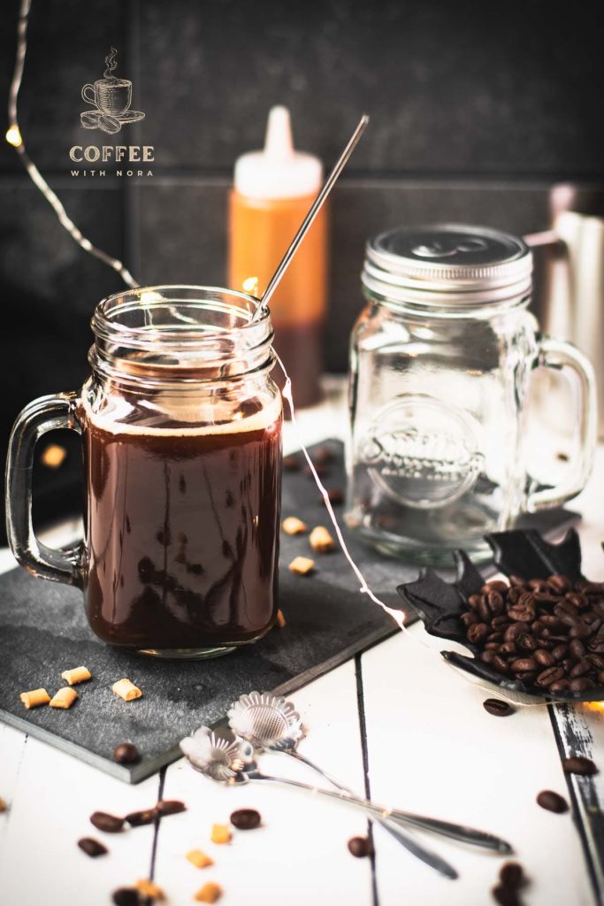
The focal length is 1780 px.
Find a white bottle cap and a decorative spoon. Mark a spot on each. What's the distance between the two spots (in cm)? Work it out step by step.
White bottle cap: at (278, 165), depth: about 90.8 cm
Decorative spoon: at (285, 739), depth: about 65.3 cm
Offset in the image plane: about 25.2 cm
Depth offset = 90.8 - 65.3 = 25.5 cm
Total distance = sqrt(offset in the image plane^2 + depth offset^2) = sqrt(25.2^2 + 25.5^2) = 35.9 cm
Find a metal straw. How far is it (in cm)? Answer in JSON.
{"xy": [311, 215], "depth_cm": 68.2}
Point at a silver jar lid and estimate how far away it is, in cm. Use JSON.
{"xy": [448, 265], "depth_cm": 74.0}
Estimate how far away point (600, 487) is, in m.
0.878
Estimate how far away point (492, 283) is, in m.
0.744
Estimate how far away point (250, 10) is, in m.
0.963
